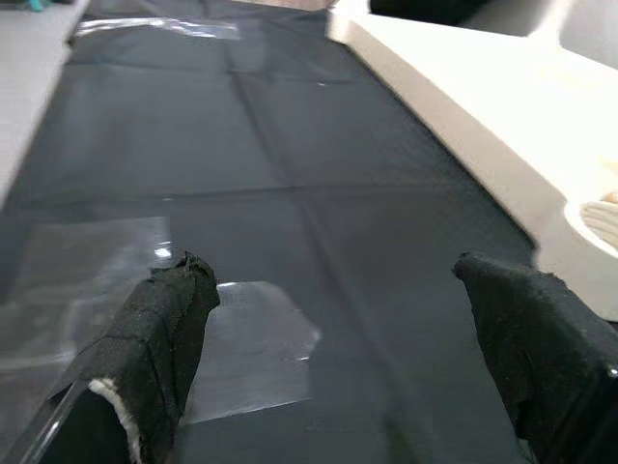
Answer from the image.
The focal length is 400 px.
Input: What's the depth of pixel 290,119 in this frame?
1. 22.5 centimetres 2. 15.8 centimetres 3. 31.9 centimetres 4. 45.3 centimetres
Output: 3.
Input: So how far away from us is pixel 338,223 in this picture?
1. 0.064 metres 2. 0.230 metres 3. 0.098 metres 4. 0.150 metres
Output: 2.
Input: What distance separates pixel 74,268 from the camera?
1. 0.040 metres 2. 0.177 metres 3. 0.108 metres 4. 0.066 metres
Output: 2.
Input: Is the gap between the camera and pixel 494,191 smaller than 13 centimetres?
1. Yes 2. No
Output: 2.
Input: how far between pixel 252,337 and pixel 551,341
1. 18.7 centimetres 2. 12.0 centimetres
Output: 2.
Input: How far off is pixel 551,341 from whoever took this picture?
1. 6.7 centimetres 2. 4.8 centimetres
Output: 1.
